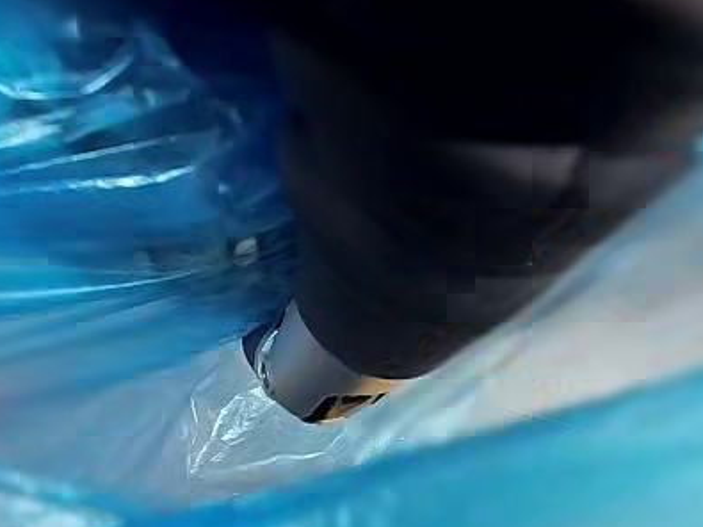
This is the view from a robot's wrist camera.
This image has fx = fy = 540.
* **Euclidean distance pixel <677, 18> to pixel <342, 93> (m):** 0.035
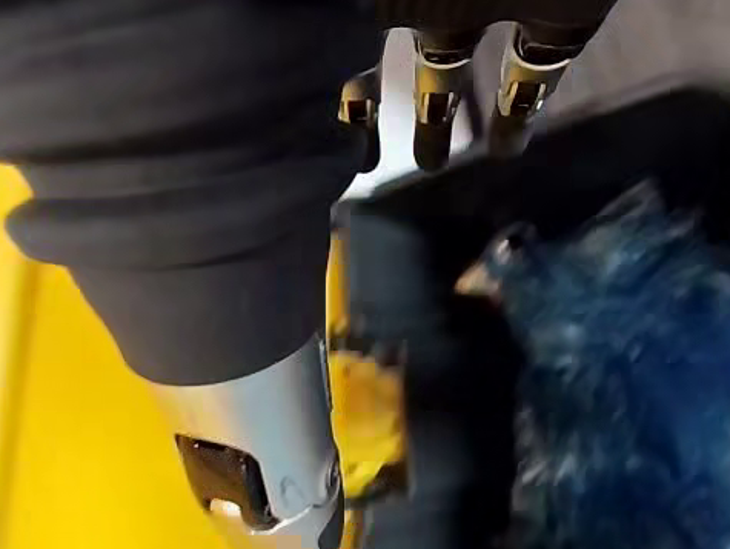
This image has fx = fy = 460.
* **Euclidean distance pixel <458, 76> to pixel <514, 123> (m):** 0.025
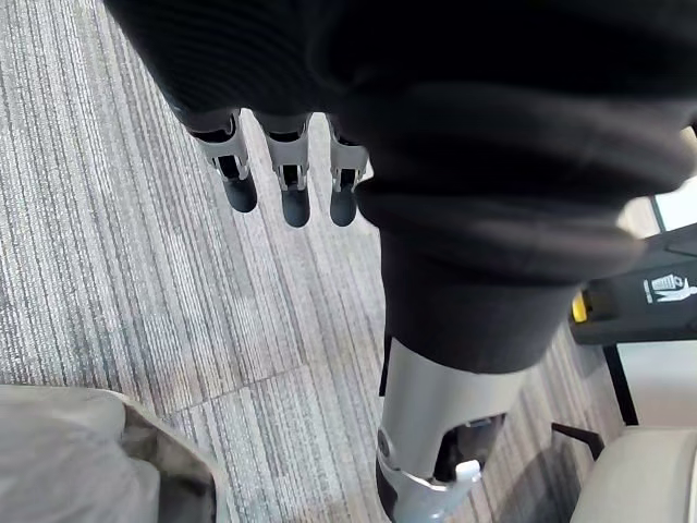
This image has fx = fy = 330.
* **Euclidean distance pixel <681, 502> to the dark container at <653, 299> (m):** 0.668
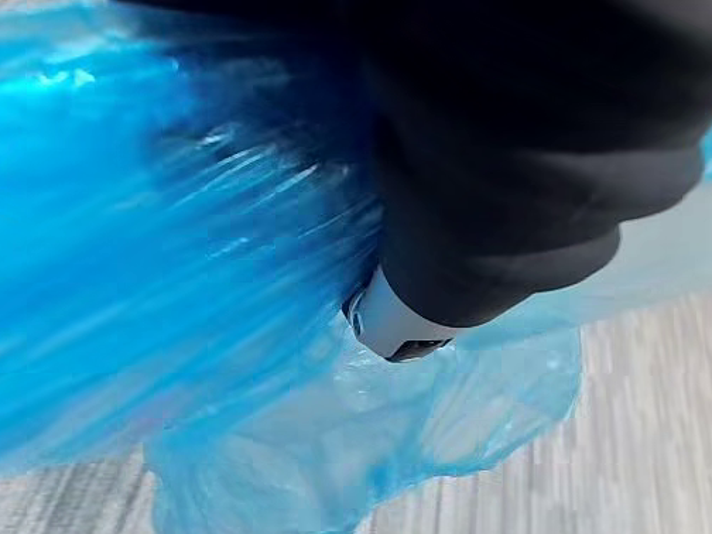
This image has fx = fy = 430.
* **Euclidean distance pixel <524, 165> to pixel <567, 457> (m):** 1.254
